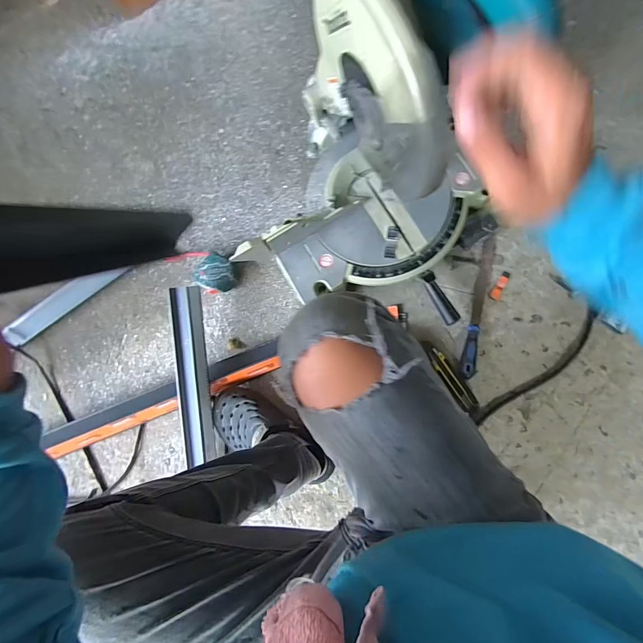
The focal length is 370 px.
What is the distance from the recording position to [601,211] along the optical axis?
23.8 cm

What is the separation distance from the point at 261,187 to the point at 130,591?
742 millimetres

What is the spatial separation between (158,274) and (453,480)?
74.8cm

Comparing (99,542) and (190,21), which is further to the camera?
(190,21)

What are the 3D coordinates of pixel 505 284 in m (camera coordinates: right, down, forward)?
(0.370, -0.075, 0.739)

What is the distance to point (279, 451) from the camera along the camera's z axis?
0.650m

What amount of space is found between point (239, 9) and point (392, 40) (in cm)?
78.0

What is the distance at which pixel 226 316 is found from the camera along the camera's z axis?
31.92 inches

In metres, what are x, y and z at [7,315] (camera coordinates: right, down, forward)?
(-0.737, -0.014, 0.863)

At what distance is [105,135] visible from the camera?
0.889 m

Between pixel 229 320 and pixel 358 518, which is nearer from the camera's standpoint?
pixel 358 518

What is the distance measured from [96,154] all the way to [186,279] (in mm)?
394

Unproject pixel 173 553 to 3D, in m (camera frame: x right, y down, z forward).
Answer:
(-0.162, 0.253, 0.401)

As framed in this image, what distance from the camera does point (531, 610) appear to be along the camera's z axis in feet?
0.763

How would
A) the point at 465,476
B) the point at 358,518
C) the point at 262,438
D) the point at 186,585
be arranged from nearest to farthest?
the point at 465,476, the point at 186,585, the point at 358,518, the point at 262,438

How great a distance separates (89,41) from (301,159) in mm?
643

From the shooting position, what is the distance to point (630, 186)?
0.244 m

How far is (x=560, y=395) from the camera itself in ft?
2.324

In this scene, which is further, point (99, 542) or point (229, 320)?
point (229, 320)

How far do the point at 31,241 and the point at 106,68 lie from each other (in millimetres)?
861

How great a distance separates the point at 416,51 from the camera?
1.107 feet

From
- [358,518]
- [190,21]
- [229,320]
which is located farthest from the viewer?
[190,21]

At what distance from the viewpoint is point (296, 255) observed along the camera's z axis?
72.3 cm
